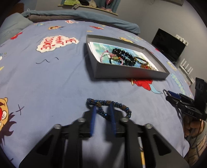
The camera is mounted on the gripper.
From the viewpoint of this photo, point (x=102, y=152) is 0.072 m away.
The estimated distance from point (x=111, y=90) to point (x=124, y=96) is 0.027 m.
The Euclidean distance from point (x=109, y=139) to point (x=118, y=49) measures 0.265 m.
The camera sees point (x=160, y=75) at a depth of 0.214 m.
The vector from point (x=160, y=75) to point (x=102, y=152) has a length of 0.263 m.
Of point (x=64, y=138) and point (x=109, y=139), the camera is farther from point (x=109, y=139).
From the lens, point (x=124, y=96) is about 0.142 m away.
